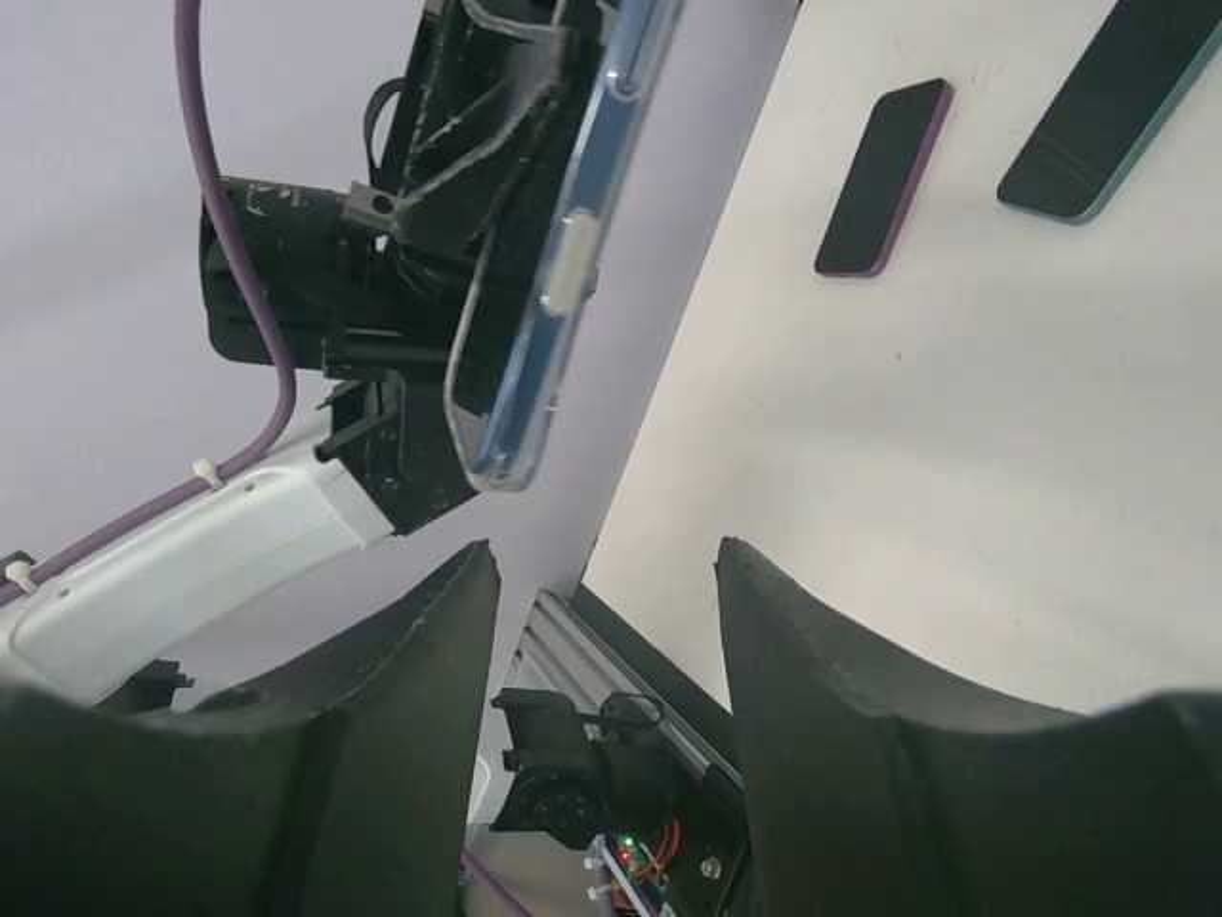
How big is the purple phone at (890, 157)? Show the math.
Real size ≈ 14.7 cm
Opposite edges: (845, 275), (919, 85)
Size in pixels = √((919 − 845)² + (275 − 85)²) = 204 px
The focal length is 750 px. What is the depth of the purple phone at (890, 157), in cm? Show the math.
Depth = focal length × real size / size in pixels = 750 × 14.7 / 204 = 54.0 cm
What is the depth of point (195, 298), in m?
0.63
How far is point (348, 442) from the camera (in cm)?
31.4
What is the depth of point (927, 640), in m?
0.41
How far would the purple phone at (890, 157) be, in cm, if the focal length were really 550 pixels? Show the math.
Depth = focal length × real size / size in pixels = 550 × 14.7 / 204 = 39.6 cm
